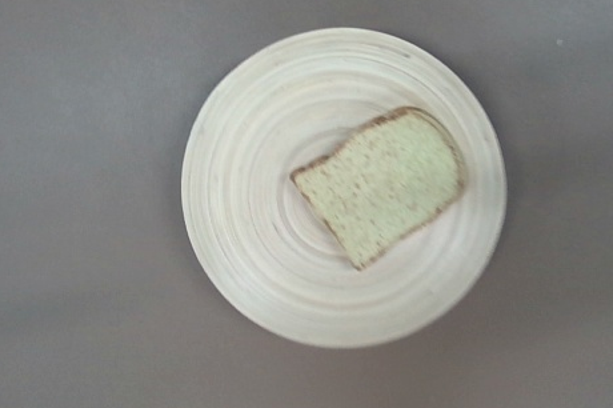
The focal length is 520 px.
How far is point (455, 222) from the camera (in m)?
0.53
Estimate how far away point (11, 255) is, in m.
0.53
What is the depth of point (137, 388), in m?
0.58
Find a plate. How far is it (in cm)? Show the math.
Position in the image: (293, 100)
Edges: (228, 75), (455, 302)
Apparent size = √((455 − 228)² + (302 − 75)²) = 321 px
True size ≈ 31.8 cm
Distance = focal length × true size / apparent size = 520 × 31.8 / 321 = 51.5 cm
